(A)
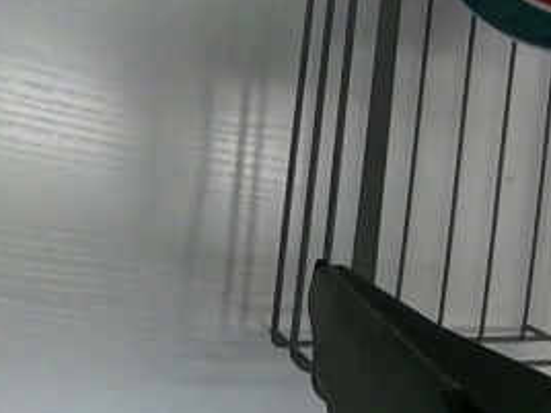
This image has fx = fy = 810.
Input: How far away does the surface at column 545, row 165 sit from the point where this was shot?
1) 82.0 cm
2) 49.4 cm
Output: 2)
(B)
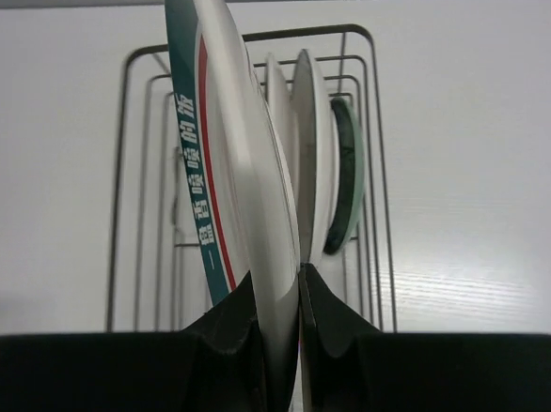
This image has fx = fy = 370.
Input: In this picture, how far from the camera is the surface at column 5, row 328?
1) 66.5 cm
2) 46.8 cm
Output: 2)
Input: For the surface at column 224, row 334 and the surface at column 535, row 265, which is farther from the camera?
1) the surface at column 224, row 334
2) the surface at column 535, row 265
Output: 2)
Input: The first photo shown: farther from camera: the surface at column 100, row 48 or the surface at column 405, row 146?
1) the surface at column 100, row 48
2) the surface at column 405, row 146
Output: 2)
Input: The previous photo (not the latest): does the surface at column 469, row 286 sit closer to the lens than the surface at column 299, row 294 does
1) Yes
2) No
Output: 2)
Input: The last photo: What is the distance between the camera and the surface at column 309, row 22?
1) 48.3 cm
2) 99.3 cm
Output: 1)
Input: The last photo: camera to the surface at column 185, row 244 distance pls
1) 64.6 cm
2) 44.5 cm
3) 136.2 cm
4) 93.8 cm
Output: 2)
